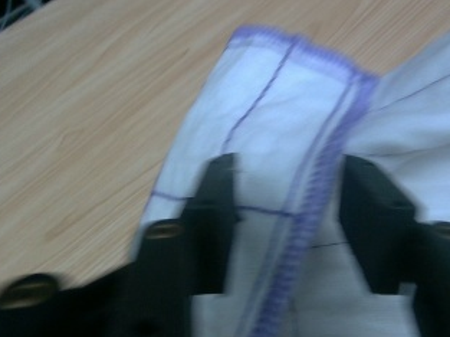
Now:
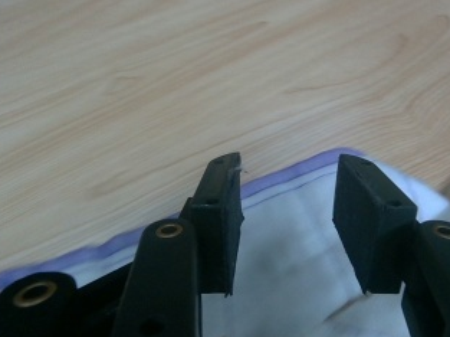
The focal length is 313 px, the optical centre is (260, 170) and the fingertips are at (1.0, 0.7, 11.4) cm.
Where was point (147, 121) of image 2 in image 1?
[90, 164]
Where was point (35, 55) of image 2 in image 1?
[4, 133]
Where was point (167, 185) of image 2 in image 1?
[108, 214]
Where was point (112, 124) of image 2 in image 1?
[63, 174]
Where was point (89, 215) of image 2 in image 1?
[48, 254]
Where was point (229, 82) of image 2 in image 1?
[158, 112]
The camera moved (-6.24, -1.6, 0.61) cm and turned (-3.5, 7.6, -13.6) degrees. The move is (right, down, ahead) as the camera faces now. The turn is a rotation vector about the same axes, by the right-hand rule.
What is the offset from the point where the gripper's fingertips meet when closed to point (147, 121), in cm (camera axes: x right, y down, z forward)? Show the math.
Same point in image 1: (90, 164)
Lens distortion: small
Corrected for the turn = (90, 164) rotated by (3.5, -7.6, 13.6) degrees = (40, 95)
Parallax in x = 40 - 147 = -107 px
Pixels from centre = 40 - 260 = -220 px
Depth = (focal length * move right - pixels from centre * move ahead) / parallax = (313 * (-6.24) - (-220) * 0.61) / (-107) = (-1953.12 - (-134.2)) / (-107) = -1818.92 / (-107) = 17.0 cm
Right of the camera = (x - centre x) * depth / focal length = (147 - 260) * 17.0 / 313 = -6.1 cm
Down from the camera = (y - centre y) * depth / focal length = (121 - 170) * 17.0 / 313 = -2.7 cm
Offset = (right, down, depth) - fingertips = (-6.1, -2.7, 17.0) - (1.0, 0.7, 11.4) = (-7.1, -3.4, 5.6) cm
Between the fingers? no
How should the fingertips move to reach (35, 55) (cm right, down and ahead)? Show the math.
Same point in image 1: (4, 133)
Lens distortion: small
Corrected for the turn = (4, 133) rotated by (3.5, -7.6, 13.6) degrees = (-57, 34)
Parallax in x = -57 - 35 = -92 px
Pixels from centre = -57 - 260 = -317 px
Depth = (focal length * move right - pixels from centre * move ahead) / parallax = (313 * (-6.24) - (-317) * 0.61) / (-92) = (-1953.12 - (-193.37)) / (-92) = -1759.75 / (-92) = 19.1 cm
Right of the camera ~ -13.9 cm
Down from the camera ~ -7.1 cm
Offset = (right, down, depth) - fingertips = (-13.9, -7.1, 19.1) - (1.0, 0.7, 11.4) = (-14.9, -7.8, 7.7) cm
Between the fingers? no
